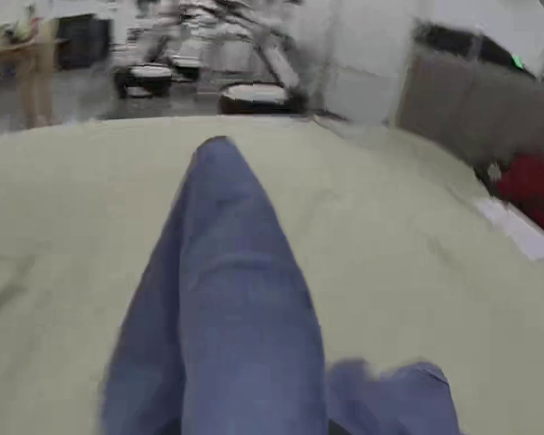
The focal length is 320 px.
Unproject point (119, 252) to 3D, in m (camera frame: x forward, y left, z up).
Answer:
(0.369, 0.189, -0.040)

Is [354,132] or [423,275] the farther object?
[354,132]

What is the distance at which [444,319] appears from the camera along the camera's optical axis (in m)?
0.32

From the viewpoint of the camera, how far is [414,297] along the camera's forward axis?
34.8cm

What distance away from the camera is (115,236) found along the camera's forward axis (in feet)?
1.30

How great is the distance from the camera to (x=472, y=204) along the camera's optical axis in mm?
608

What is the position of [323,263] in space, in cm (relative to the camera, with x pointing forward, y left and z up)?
(38.8, -6.3, -5.5)

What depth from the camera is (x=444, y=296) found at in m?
0.35

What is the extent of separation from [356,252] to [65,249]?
0.38m

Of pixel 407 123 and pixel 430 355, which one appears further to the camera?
pixel 407 123

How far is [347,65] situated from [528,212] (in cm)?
268.2

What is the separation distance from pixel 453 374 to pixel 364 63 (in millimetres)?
2978

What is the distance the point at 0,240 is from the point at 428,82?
1.25 m

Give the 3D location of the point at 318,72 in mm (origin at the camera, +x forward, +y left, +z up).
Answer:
(3220, -501, 1546)

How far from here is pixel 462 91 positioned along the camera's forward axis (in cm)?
87.8

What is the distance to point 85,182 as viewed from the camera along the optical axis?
0.55 meters

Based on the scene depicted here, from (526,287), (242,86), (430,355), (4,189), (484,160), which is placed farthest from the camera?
(242,86)

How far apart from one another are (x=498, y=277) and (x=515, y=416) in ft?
0.77

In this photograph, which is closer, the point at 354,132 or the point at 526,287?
the point at 526,287

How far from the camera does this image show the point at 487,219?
1.821ft

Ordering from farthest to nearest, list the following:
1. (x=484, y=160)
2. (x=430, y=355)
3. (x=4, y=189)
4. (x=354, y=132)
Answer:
(x=354, y=132)
(x=484, y=160)
(x=4, y=189)
(x=430, y=355)

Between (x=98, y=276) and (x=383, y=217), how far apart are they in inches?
16.74

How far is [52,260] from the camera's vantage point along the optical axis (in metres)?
0.34
